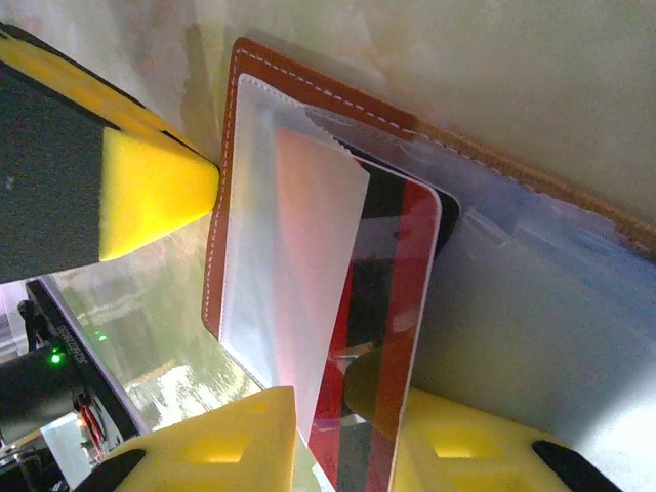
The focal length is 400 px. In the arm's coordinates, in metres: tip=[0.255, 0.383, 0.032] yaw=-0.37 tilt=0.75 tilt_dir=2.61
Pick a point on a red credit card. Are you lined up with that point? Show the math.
Red credit card: pixel (408, 277)
Going straight down, the gripper lands at: (338, 403)
Error right in the image ≈ 0.017 m
Error up in the image ≈ 0.037 m
Image right, in the arm's axes = (cos(yaw), sin(yaw)) = (cos(-0.37), sin(-0.37)) = (0.932, -0.362)
Image up, in the arm's axes = (-sin(yaw), cos(yaw)) = (0.362, 0.932)
Move = error right × image right + error up × image up = 0.017 × (0.932, -0.362) + 0.037 × (0.362, 0.932) = (0.029, 0.028) m
Goal = tip + move = (0.255, 0.383) + (0.029, 0.028) = (0.284, 0.411) m
Distance to move = √(0.029² + 0.028²) = 0.040 m
Lined up (within 0.02 m)? 0.040 ≥ 0.02, so no
